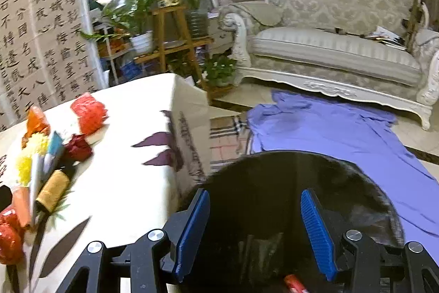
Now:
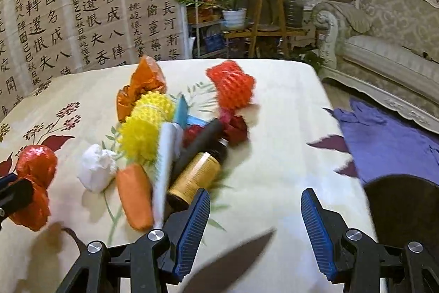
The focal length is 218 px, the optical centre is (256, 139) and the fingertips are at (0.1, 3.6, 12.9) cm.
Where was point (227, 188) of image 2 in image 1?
[72, 193]
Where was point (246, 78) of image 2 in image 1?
[93, 105]
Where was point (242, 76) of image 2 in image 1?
[90, 105]
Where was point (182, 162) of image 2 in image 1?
[45, 179]
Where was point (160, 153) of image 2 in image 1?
[31, 177]
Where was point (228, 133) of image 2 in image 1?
[72, 152]
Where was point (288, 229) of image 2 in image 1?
[100, 213]
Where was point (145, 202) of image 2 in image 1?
[26, 209]
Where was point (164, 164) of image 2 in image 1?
[33, 183]
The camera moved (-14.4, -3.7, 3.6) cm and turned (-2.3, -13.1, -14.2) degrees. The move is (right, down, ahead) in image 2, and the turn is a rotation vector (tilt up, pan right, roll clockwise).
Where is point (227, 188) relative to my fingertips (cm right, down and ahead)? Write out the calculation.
In image 1: (72, 193)
Lens distortion: too large to triangulate
Depth by eye ≈ 18.0 cm
Right of the camera ≈ -2.4 cm
Down from the camera ≈ 4.2 cm
Offset = (right, down, depth) − fingertips = (-2.4, 4.2, 18.0) − (0.1, 3.6, 12.9) = (-2.5, 0.6, 5.1) cm
Would the fingertips close on that exact spot? no
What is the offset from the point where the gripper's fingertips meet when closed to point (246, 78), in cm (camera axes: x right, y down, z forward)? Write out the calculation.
In image 1: (93, 105)
Lens distortion: too large to triangulate
Depth by eye ≈ 25.7 cm
Right of the camera ≈ -1.2 cm
Down from the camera ≈ -7.4 cm
Offset = (right, down, depth) − fingertips = (-1.2, -7.4, 25.7) − (0.1, 3.6, 12.9) = (-1.3, -11.0, 12.8) cm
Would the fingertips close on that exact spot? no
